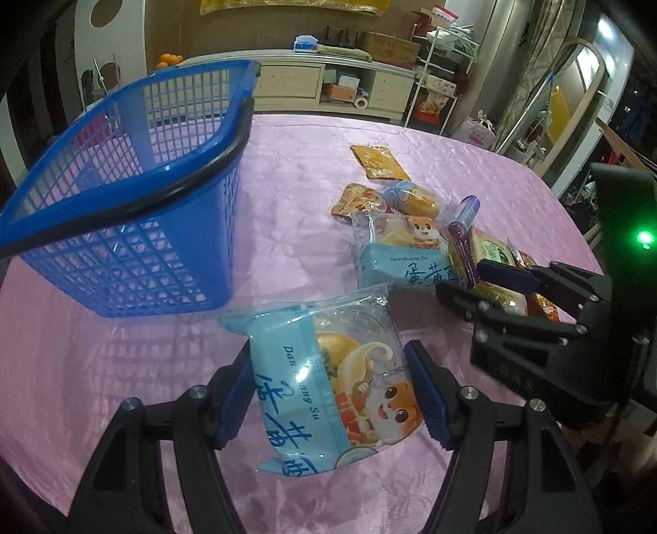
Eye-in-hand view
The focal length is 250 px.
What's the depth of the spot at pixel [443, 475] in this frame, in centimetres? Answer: 12.3 centimetres
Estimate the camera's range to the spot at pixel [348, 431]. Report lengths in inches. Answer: 3.2 inches
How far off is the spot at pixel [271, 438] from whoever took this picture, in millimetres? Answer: 78 millimetres
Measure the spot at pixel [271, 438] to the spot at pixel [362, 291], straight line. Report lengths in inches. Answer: 2.9 inches
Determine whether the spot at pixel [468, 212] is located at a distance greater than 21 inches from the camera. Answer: no
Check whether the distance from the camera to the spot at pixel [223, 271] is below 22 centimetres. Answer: yes
